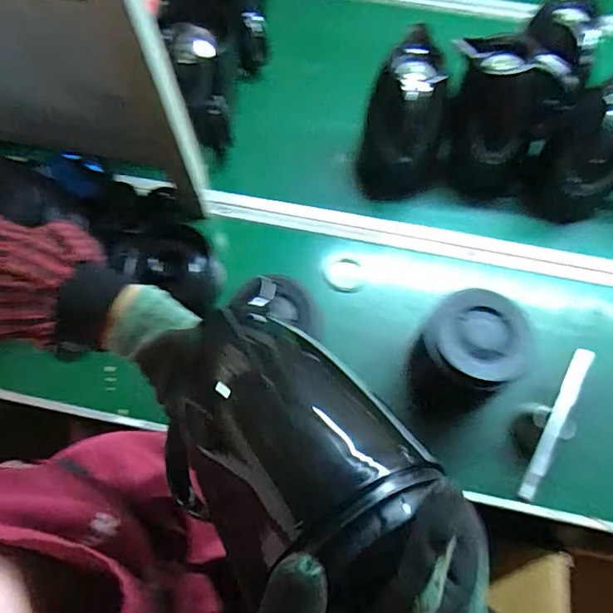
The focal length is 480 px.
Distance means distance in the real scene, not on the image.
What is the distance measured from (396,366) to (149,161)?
0.47 metres

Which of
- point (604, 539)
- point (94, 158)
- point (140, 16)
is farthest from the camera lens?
point (94, 158)

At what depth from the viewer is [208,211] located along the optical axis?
729 mm

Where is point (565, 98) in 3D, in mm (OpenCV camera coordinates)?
(340, -274, 630)

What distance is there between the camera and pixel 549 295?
0.67m

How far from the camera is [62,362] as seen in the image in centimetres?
64.9

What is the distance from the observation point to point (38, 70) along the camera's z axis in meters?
0.56

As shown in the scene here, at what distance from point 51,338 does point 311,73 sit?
0.68 meters

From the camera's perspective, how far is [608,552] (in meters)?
0.59

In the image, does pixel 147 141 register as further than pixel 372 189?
No

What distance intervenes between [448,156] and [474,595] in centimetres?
61.8

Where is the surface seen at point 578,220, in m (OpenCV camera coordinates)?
(0.407, -0.129, 0.717)

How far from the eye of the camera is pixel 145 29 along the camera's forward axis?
1.605 feet

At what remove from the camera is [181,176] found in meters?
0.75

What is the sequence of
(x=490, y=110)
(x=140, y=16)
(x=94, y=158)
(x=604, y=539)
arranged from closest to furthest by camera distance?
(x=140, y=16)
(x=604, y=539)
(x=490, y=110)
(x=94, y=158)

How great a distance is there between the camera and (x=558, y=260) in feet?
2.24

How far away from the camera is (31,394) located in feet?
2.06

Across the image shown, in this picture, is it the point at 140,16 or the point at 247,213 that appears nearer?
the point at 140,16

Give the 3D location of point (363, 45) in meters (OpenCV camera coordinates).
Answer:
(0.100, -0.460, 0.843)

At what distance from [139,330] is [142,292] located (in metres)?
0.03

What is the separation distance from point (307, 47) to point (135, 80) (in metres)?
0.41

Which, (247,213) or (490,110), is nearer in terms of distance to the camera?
(490,110)

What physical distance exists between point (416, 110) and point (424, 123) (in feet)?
0.08
